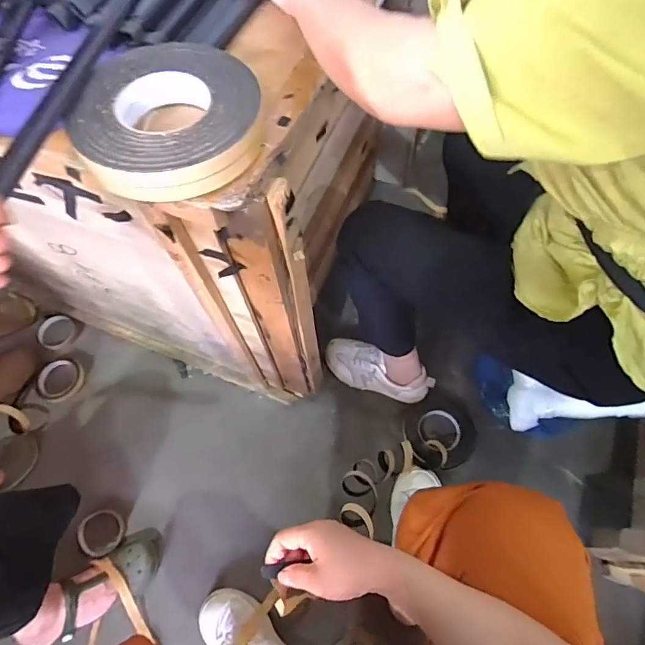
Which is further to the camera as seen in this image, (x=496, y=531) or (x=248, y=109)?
(x=496, y=531)

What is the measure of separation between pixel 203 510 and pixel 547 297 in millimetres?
726

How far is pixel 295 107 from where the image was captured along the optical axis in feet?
1.474

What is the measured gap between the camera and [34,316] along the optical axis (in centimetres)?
106.4

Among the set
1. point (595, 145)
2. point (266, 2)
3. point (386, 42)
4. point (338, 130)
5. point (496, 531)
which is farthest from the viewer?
point (338, 130)

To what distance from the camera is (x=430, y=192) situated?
1.319 metres

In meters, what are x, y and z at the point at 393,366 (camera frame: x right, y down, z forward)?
(0.137, 0.084, 0.880)

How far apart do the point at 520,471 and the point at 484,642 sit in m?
0.609

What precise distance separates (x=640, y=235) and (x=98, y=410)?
0.973 meters

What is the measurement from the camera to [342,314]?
1030mm

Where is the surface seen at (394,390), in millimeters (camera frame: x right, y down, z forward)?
(146, 137, 921)

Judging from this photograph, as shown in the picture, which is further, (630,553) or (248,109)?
(630,553)

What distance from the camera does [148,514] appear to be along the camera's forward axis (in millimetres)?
882

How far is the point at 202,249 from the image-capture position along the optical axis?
0.503 meters

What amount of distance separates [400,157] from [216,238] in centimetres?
75.4

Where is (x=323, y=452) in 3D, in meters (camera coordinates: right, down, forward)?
(0.002, 0.259, 0.914)

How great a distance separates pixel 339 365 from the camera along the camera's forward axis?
3.161 feet

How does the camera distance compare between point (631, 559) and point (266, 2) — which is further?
point (631, 559)

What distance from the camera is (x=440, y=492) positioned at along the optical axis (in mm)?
628

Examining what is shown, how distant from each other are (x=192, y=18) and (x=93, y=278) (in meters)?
0.460

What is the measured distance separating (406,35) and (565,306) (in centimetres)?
31.6

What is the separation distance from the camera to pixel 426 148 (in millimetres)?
1282

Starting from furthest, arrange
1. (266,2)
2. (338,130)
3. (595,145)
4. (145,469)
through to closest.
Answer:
(145,469) → (338,130) → (266,2) → (595,145)
